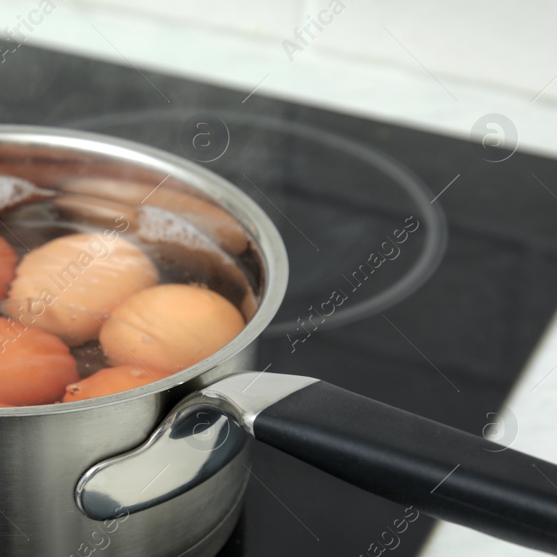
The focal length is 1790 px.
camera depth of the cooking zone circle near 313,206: 69 cm
